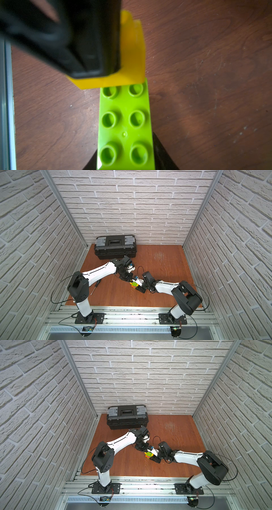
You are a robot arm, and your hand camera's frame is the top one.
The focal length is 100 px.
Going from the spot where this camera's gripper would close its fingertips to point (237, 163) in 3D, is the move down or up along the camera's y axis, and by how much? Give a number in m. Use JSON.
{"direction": "down", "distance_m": 0.021}

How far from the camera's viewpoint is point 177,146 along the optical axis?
10.1 centimetres

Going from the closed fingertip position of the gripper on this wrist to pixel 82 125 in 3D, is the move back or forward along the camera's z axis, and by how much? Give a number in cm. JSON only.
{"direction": "forward", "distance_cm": 2.6}

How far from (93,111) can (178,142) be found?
0.105 m

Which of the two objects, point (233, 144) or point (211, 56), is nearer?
point (233, 144)

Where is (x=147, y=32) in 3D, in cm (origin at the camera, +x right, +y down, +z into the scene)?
(2.4, -7.1, 14.2)

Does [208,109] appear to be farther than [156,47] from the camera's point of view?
No

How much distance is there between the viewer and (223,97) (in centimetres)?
10.7

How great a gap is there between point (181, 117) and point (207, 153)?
0.039 metres

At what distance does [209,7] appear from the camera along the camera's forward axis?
0.458 feet

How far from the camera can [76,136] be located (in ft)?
0.390

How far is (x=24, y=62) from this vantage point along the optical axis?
159mm

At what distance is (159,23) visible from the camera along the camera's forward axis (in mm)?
143

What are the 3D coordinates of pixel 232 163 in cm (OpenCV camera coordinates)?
(9.8, 7.2, 9.3)

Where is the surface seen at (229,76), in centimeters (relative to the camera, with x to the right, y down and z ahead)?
(11.6, -0.7, 11.2)

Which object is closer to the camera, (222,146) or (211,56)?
(222,146)

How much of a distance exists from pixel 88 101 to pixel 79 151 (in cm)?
5.5

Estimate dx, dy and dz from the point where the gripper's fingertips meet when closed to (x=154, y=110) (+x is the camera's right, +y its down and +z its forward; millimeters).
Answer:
(27, -21, 18)

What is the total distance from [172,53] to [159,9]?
74 mm

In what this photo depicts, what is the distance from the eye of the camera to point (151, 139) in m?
0.061

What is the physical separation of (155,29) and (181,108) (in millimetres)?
108

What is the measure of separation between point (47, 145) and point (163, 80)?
166mm

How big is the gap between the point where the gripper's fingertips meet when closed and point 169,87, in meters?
0.070

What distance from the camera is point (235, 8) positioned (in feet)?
0.439

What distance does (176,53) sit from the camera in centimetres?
12.8
